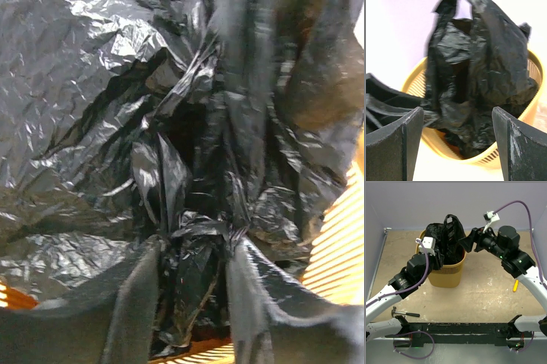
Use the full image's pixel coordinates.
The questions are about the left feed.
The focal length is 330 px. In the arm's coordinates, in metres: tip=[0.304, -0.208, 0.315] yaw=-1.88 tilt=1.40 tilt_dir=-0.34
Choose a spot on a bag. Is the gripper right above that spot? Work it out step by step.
Bag: pixel (193, 265)
Where the gripper would land: (198, 238)
Offset right in the image ≈ -0.003 m
Offset up in the image ≈ -0.017 m
Image right, in the arm's axes = (cos(yaw), sin(yaw)) = (cos(-1.88), sin(-1.88)) = (-0.304, -0.953)
Image up, in the arm's axes = (-sin(yaw), cos(yaw)) = (0.953, -0.304)
Move = offset right × image right + offset up × image up = -0.003 × (-0.304, -0.953) + (-0.017) × (0.953, -0.304) = (-0.015, 0.008) m
Goal = tip + move = (0.304, -0.208) + (-0.015, 0.008) = (0.289, -0.200) m
Length of the move = √((-0.015)² + 0.008²) = 0.017 m
Lined up (within 0.02 m)? 0.017 < 0.02, so yes
